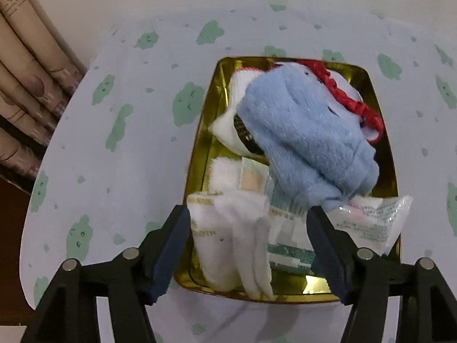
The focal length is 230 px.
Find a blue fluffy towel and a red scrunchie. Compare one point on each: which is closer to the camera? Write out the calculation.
Blue fluffy towel: pixel (319, 155), depth ≈ 13.0 cm
Red scrunchie: pixel (372, 120), depth ≈ 17.8 cm
Comparison: 13.0 < 17.8
Answer: blue fluffy towel
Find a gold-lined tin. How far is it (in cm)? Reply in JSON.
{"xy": [291, 288], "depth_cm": 16.3}
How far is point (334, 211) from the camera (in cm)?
14.1
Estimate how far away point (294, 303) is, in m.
0.128
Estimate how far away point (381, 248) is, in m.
0.142
